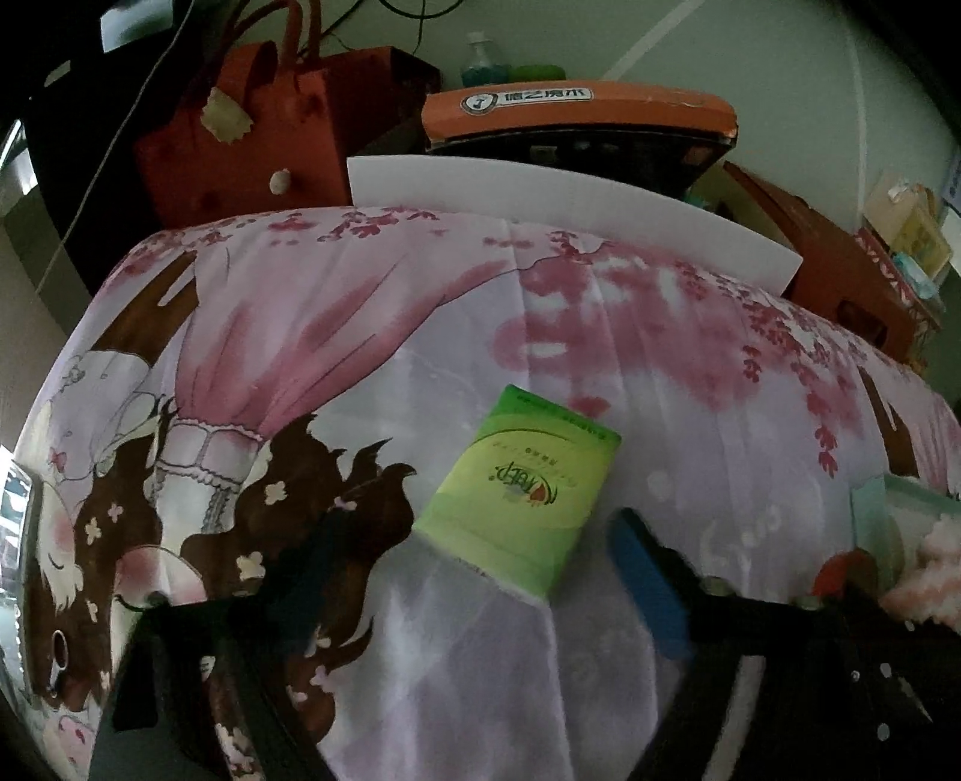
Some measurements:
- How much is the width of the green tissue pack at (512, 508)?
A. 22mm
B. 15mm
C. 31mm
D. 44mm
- D.
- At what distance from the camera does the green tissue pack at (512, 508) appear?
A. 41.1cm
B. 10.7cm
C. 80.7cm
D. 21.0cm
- B.
